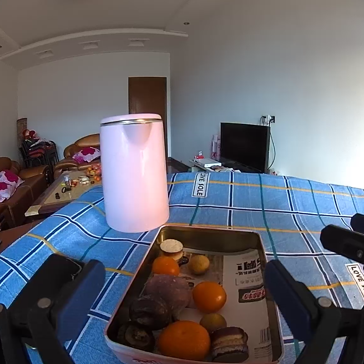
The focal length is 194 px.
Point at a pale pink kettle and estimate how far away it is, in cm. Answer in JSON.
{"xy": [134, 173], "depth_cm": 32.3}
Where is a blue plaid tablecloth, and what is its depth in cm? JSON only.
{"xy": [300, 211], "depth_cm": 41.3}
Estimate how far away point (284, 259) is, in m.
0.272
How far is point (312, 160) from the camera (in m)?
1.288
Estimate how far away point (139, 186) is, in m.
0.335
